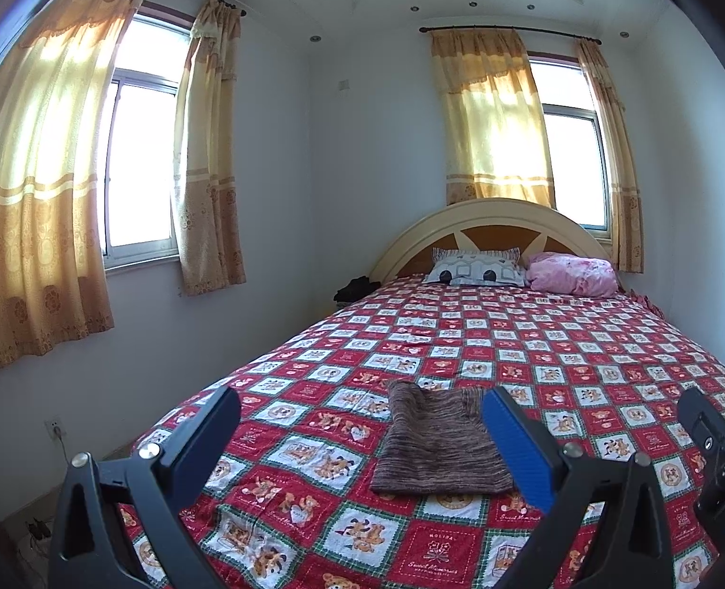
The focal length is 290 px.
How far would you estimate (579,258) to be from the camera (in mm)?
1408

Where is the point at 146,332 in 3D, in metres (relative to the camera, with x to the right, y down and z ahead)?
(-1.002, 0.169, 1.066)

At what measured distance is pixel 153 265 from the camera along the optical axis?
3.593 feet

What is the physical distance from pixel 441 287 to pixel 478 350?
0.907 meters

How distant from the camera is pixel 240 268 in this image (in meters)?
1.500

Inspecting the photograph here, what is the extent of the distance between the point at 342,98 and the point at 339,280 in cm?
156.2

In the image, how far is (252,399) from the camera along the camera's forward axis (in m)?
0.558

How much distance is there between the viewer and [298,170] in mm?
2076

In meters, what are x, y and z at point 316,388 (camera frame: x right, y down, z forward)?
(-0.101, 0.208, 0.611)

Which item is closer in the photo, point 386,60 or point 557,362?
point 557,362

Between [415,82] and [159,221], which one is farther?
[415,82]

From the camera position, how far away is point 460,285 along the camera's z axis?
1639 mm

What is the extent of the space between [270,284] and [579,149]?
2.467 m

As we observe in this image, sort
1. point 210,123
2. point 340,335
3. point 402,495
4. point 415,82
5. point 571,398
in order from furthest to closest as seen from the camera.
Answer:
point 415,82 > point 210,123 > point 340,335 > point 571,398 > point 402,495

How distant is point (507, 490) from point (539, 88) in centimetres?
252.6

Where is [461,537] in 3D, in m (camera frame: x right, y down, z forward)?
(0.117, 0.279, 0.232)

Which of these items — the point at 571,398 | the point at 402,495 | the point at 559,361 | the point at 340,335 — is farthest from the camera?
the point at 340,335

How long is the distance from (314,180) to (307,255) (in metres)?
0.649

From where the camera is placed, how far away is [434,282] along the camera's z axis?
1.746 meters

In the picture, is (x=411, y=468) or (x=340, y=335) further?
(x=340, y=335)

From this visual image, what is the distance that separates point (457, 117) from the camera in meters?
1.712

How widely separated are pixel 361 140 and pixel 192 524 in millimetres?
2386

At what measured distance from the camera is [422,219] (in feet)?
6.474
